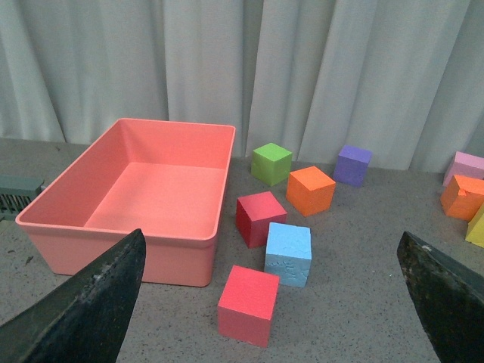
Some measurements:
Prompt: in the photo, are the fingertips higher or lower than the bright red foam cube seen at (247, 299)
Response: higher

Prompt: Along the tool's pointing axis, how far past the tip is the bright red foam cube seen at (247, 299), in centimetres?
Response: 14.8

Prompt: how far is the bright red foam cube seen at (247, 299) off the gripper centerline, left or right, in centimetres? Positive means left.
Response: 0.3

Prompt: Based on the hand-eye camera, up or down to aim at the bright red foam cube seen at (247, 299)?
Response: down

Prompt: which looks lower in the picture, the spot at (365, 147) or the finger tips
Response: the finger tips

